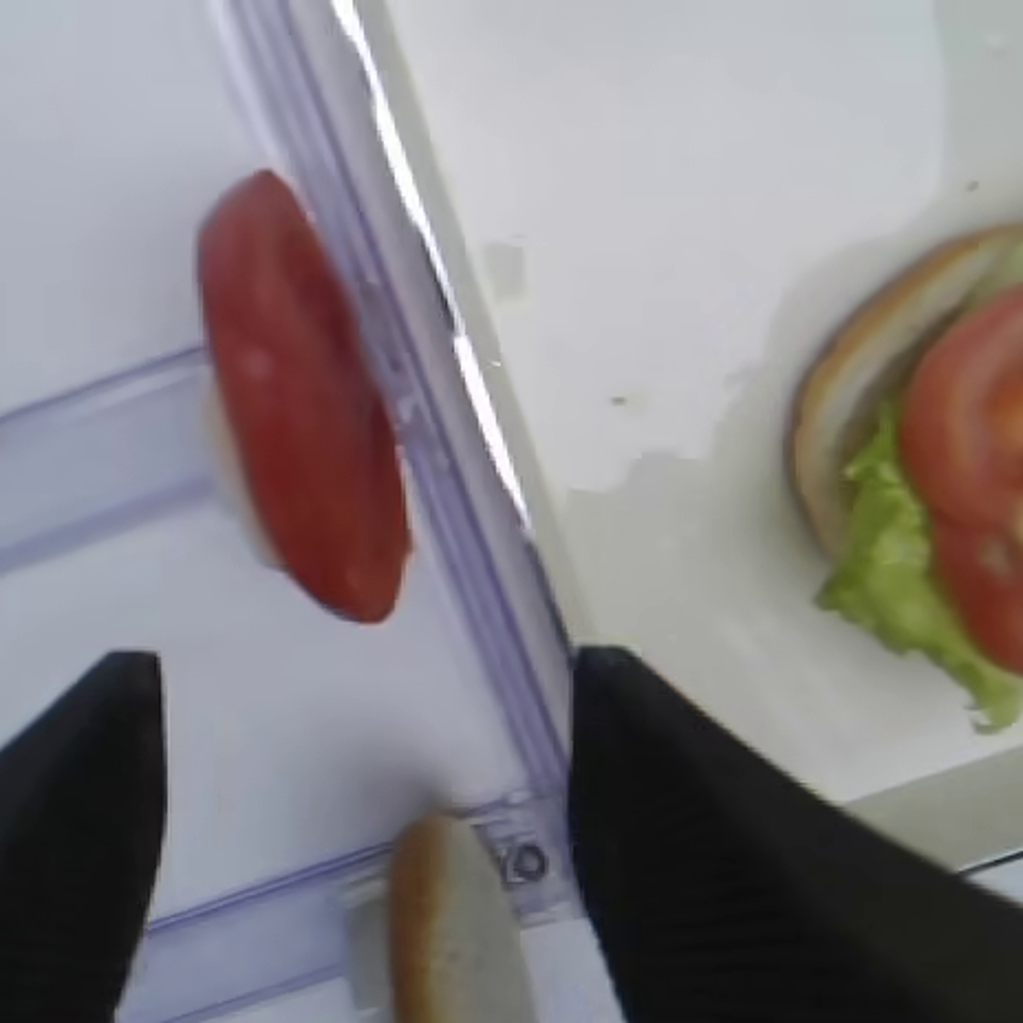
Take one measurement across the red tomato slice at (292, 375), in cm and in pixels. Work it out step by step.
True size ≈ 7.9 cm
Edge pixels: (231, 191), (374, 620)
Size in pixels = √((374 − 231)² + (620 − 191)²) = 452 px
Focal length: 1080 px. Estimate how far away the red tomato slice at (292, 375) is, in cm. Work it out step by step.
Depth = focal length × true size / size in pixels = 1080 × 7.9 / 452 = 18.9 cm
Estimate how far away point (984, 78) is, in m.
0.225
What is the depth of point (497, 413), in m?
0.245
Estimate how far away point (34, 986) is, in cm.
7.7
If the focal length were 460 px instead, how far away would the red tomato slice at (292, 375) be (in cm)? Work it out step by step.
Depth = focal length × true size / size in pixels = 460 × 7.9 / 452 = 8.0 cm
